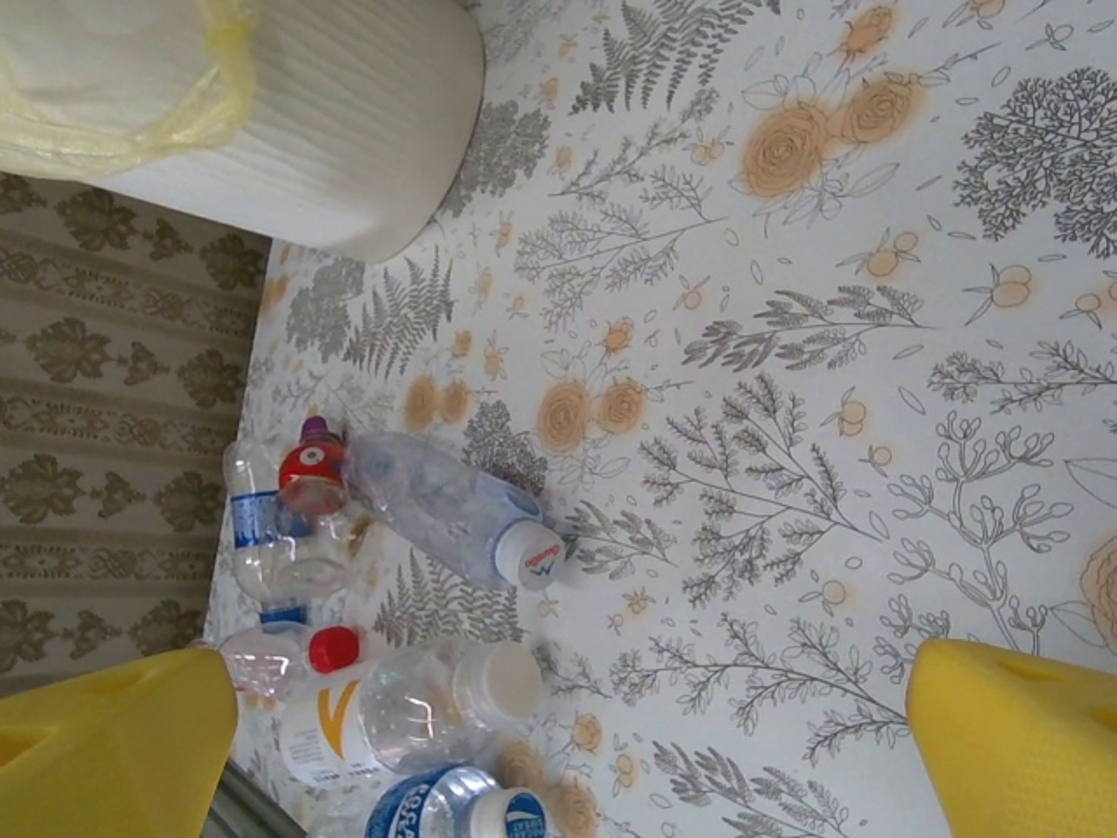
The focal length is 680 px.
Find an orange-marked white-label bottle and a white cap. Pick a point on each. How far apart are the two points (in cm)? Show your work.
Orange-marked white-label bottle: pixel (323, 742), depth ≈ 37.3 cm
White cap: pixel (529, 549), depth ≈ 32.8 cm
Gap across the image ≈ 16.4 cm
Depth gap = 37.3 - 32.8 = 4.5 cm
Straight-line distance = √(gap across the image² + depth gap²) = √(16.4² + 4.5²) = 17.0 cm
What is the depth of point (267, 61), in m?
0.382
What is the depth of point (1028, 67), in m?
0.241
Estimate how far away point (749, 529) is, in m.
0.288
